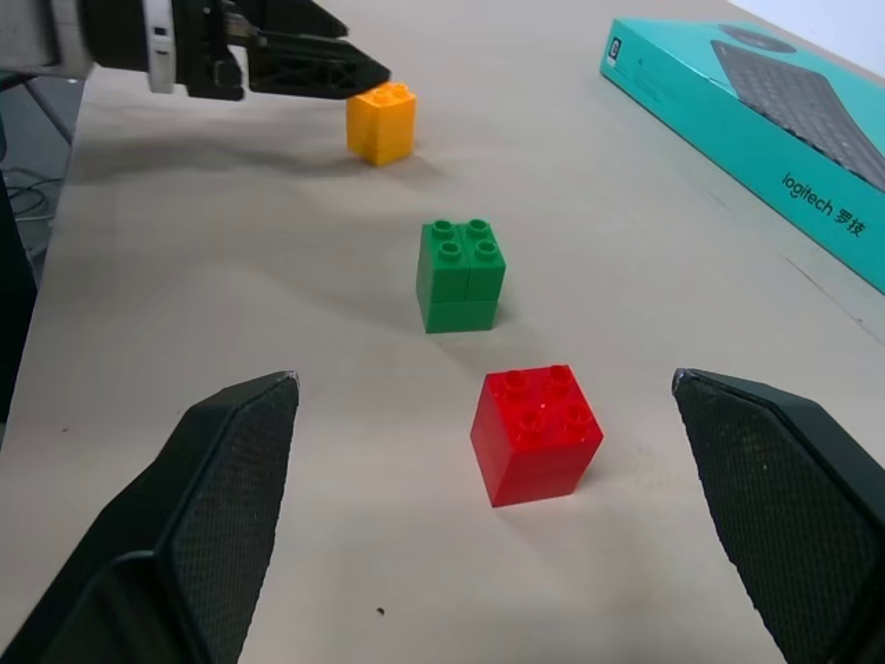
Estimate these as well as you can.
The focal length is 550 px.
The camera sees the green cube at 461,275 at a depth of 21.6 cm.
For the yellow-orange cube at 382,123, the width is 4.1 cm.
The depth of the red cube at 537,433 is 15.8 cm.
